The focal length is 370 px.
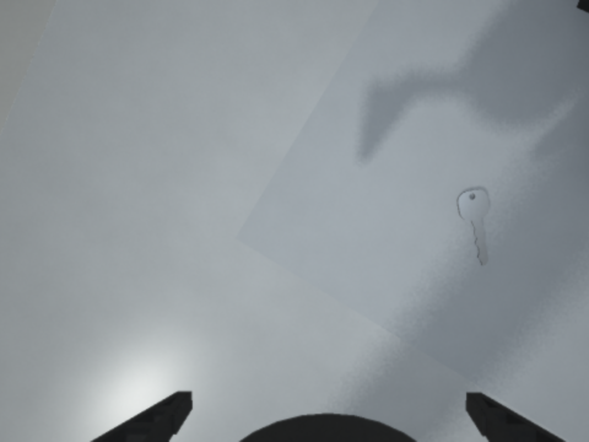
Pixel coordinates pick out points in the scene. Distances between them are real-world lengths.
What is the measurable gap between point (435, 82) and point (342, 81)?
5.9 centimetres

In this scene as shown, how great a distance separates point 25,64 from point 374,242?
43.82 inches

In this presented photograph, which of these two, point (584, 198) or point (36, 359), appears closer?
point (584, 198)

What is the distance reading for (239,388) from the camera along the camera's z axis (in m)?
0.263

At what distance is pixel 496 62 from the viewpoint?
8.76 inches

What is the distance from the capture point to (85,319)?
0.866ft

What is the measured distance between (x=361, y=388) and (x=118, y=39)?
0.282 meters

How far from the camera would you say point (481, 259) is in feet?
0.775

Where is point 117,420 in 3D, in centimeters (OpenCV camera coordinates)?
(-12.5, 14.2, 27.2)

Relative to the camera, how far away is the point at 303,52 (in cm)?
23.1

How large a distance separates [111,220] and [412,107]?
212 mm

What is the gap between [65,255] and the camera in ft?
0.850

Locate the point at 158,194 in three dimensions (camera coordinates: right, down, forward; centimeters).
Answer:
(-8.8, -1.8, 24.9)

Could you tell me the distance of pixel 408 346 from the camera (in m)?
0.250

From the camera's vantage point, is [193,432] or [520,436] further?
[193,432]

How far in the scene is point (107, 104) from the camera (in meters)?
0.244

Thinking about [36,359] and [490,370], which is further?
[36,359]

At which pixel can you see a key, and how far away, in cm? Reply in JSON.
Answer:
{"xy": [475, 215], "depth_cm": 23.3}
